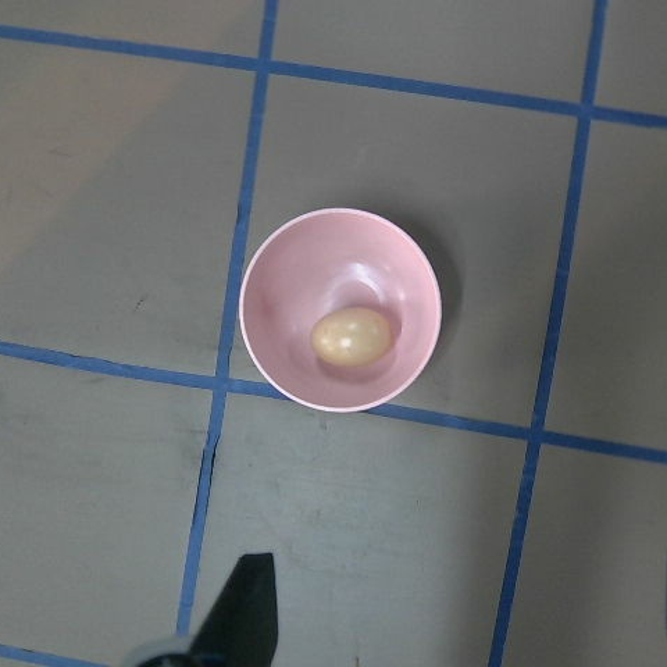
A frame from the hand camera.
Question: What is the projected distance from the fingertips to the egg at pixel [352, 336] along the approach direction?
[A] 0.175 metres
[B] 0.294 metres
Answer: B

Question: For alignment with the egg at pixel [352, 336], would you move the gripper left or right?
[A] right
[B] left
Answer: B

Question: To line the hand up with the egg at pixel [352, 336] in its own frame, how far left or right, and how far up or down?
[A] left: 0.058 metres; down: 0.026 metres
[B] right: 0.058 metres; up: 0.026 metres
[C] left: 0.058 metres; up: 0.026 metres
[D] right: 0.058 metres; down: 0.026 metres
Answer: C

